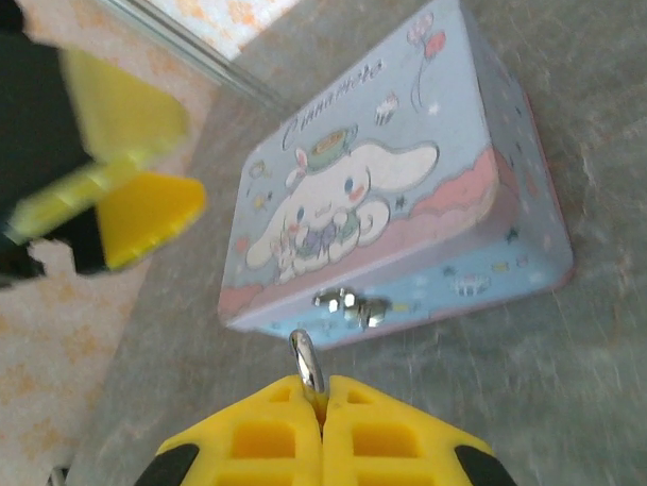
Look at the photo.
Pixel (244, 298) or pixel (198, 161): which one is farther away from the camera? pixel (198, 161)
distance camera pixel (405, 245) 0.152 metres
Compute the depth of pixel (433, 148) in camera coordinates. 0.160 metres
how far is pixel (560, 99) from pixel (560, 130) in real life 0.019 metres
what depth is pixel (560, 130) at 0.205 metres
